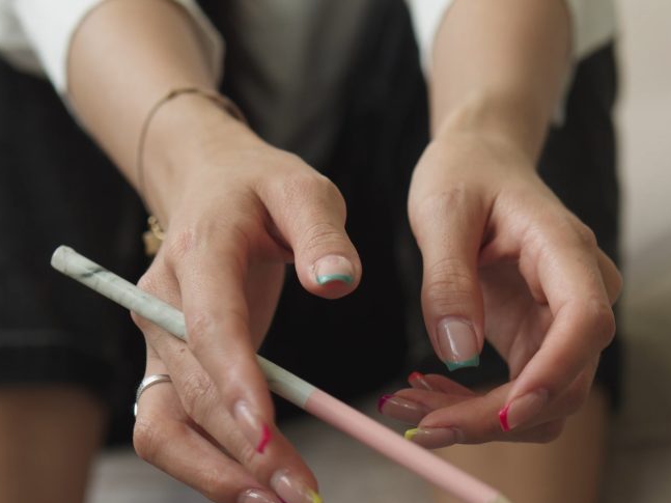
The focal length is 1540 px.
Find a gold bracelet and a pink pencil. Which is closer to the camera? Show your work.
Gold bracelet: pixel (206, 93), depth ≈ 60.0 cm
Pink pencil: pixel (300, 394), depth ≈ 48.7 cm
Compare the depths: 48.7 < 60.0
Closer: pink pencil
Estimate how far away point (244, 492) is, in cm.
48.8
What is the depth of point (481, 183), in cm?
53.8
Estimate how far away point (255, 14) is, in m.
0.72
